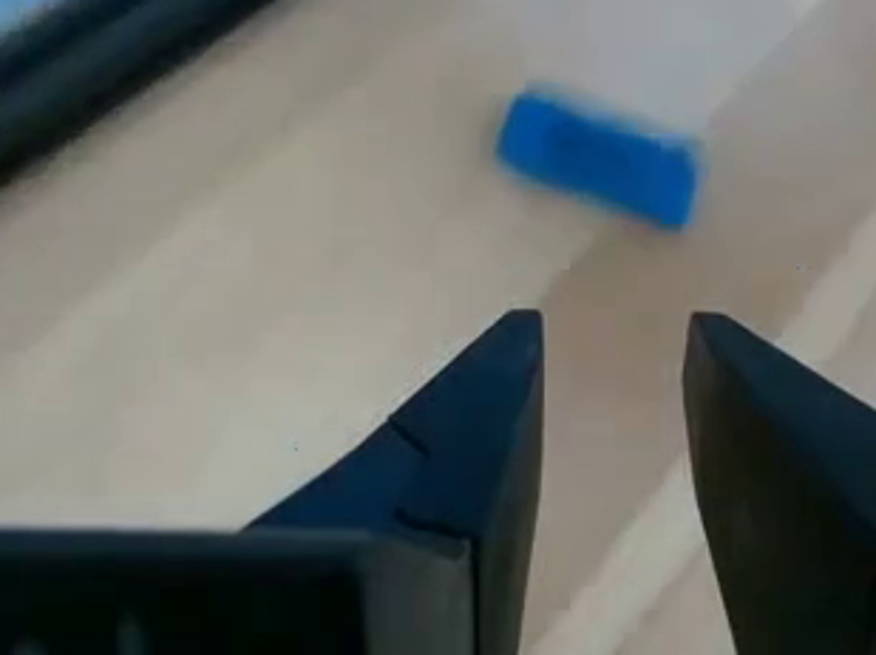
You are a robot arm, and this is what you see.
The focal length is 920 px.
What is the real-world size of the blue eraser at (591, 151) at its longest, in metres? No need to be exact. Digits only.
0.05

